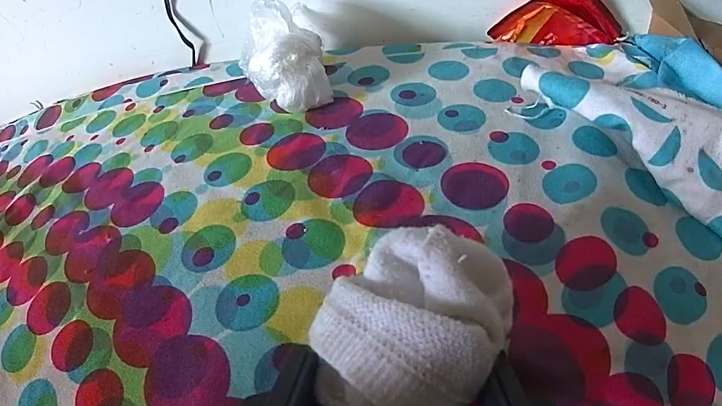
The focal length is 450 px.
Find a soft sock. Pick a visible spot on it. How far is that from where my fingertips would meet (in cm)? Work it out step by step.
Where the fingertips would meet: at (399, 362), depth ~ 12.9 cm
Soft sock: at (409, 336), depth ~ 9.9 cm
Forward = object depth - fingertip depth = 9.9 - 12.9 = -3.0 cm
Right of the fingertips ~ 0.2 cm
Down from the fingertips ~ -1.5 cm
Straight-line distance = sqrt(forward**2 + right**2 + down**2) = sqrt((-3.0)**2 + 0.2**2 + (-1.5)**2) = 3.4 cm
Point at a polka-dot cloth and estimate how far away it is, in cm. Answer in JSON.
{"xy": [115, 264], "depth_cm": 16.7}
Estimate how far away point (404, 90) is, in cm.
23.6
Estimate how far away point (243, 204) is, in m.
0.18
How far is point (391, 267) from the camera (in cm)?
11.6
